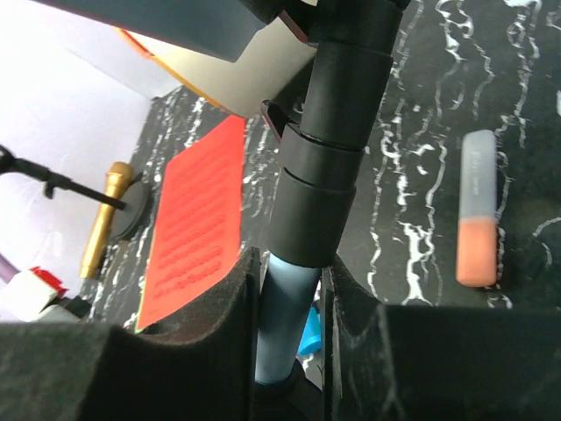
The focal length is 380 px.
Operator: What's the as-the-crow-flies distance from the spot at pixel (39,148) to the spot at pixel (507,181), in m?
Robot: 0.829 meters
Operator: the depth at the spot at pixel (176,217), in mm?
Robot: 602 millimeters
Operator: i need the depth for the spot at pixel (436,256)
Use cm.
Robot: 27.3 centimeters
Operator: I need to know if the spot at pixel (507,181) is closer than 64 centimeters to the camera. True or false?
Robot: True
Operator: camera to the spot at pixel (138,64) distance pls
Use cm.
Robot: 84.2 centimeters
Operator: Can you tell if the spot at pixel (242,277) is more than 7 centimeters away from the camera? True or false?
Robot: True
